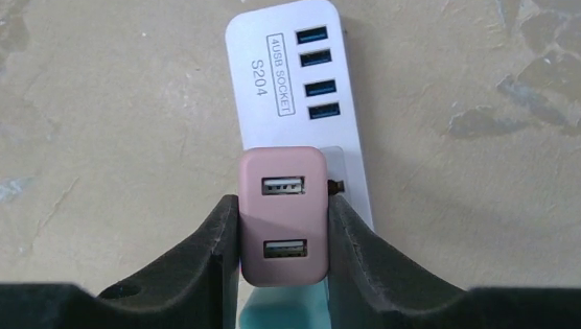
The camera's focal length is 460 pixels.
<question>Can you tell if pixel (x=137, y=186) is more than 50cm away from the camera?
(A) Yes
(B) No</question>
<answer>B</answer>
<question>Estimate depth: pixel (x=403, y=99).
(A) 21cm
(B) 11cm</question>
<answer>A</answer>
<question>42cm — is pixel (x=308, y=6) closer than that to the camera?
(A) No
(B) Yes</question>
<answer>B</answer>
<question>How far away from the viewer does pixel (x=399, y=273) sit?
(A) 8cm
(B) 4cm</question>
<answer>A</answer>
<question>Tell me the distance from the camera to pixel (x=145, y=71).
(A) 43cm
(B) 23cm</question>
<answer>B</answer>
